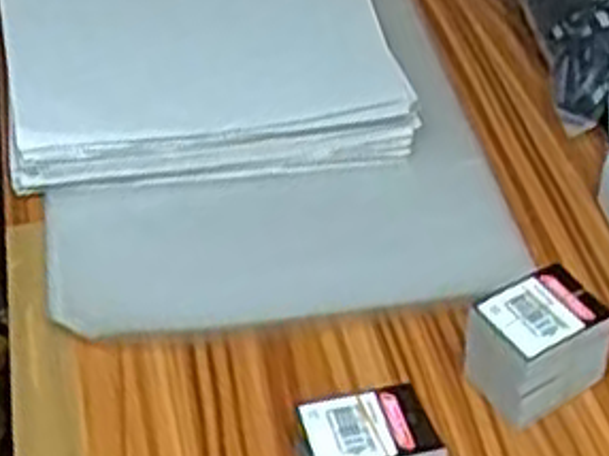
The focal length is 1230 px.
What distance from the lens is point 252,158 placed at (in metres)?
0.653

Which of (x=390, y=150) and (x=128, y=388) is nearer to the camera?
(x=128, y=388)

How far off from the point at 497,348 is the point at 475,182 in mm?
164

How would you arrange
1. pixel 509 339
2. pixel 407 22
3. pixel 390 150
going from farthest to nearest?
pixel 407 22, pixel 390 150, pixel 509 339

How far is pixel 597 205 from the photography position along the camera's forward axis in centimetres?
64.4

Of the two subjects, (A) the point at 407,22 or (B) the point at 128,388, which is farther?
(A) the point at 407,22

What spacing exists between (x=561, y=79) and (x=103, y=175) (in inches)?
10.30

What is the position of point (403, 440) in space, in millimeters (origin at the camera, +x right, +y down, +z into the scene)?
(40, 87, 499)

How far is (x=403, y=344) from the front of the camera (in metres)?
0.565

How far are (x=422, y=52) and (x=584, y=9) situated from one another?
9.7 cm

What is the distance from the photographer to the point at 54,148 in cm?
63.0

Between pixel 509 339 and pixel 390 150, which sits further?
pixel 390 150

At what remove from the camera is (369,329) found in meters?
0.570

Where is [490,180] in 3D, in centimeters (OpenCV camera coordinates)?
(10.1, -2.6, 66.1)

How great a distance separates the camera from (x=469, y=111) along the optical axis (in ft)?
2.261

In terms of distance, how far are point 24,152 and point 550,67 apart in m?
0.298

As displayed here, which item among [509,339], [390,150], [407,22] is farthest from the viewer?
[407,22]

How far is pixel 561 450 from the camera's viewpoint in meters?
0.526

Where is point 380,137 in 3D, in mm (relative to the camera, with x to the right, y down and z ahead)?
(41, -49, 664)

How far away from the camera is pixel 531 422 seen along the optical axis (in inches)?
20.93

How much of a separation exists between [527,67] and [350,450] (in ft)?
1.081

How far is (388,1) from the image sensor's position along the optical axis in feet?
2.496
